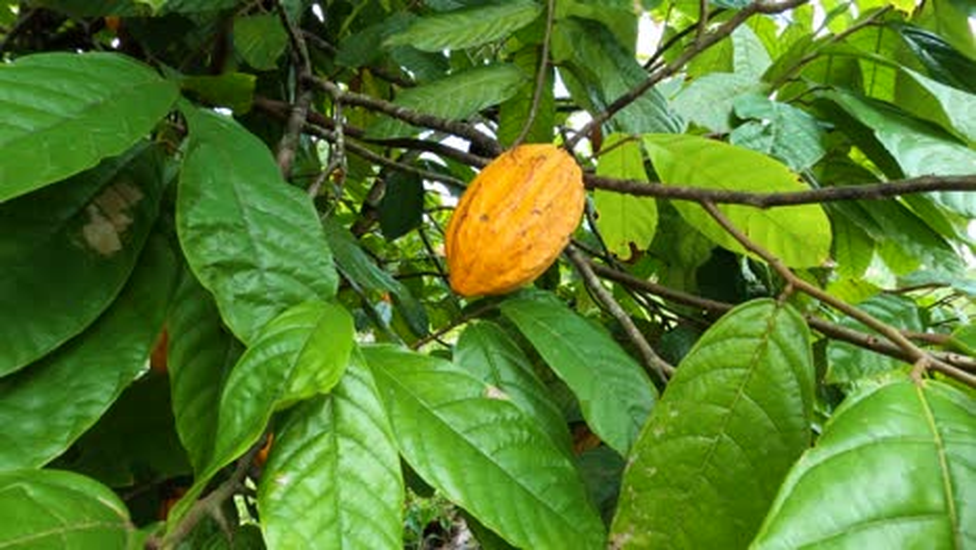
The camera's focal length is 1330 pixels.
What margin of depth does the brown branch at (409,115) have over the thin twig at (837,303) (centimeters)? In this image, the brown branch at (409,115) is behind the thin twig at (837,303) by roughly 32.6 centimeters.
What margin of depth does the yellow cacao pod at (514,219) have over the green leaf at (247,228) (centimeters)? In this image, the yellow cacao pod at (514,219) is behind the green leaf at (247,228) by roughly 21.7 centimeters.
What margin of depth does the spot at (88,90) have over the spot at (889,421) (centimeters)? In this image, the spot at (88,90) is behind the spot at (889,421) by roughly 16.4 centimeters.
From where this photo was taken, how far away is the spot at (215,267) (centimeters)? The camera sees the spot at (215,267) at a depth of 97.0 centimeters.
